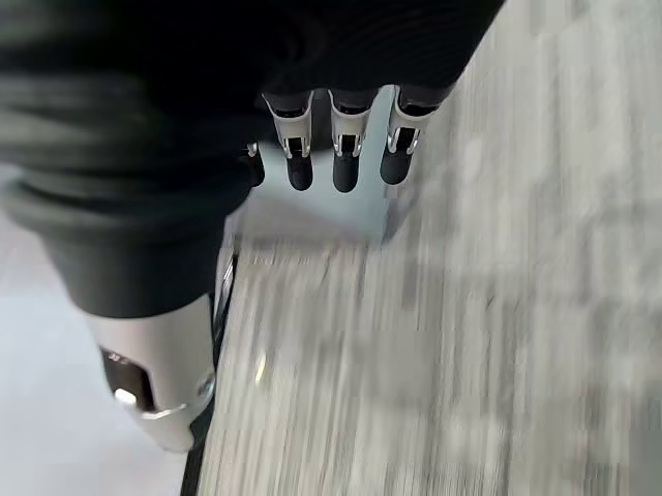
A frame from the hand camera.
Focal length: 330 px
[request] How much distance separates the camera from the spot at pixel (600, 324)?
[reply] It's 0.482 metres away.
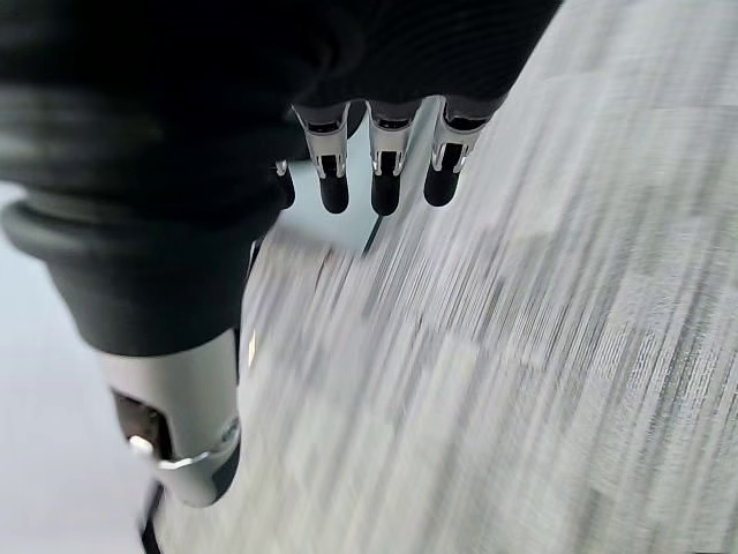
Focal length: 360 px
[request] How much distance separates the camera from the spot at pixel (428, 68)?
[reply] It's 0.080 metres away.
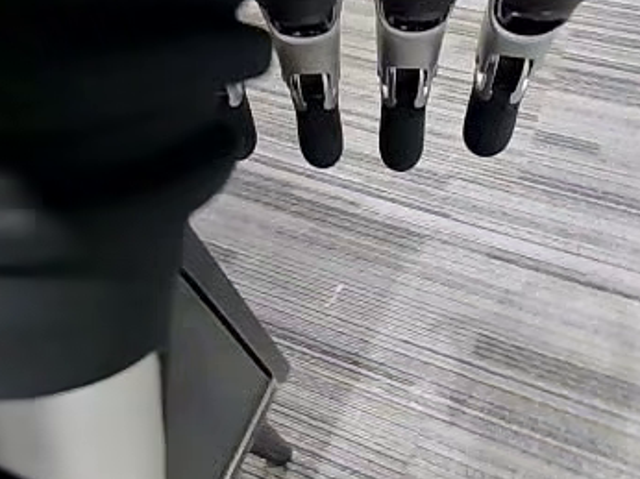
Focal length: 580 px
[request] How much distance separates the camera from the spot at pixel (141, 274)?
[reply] It's 0.072 metres away.
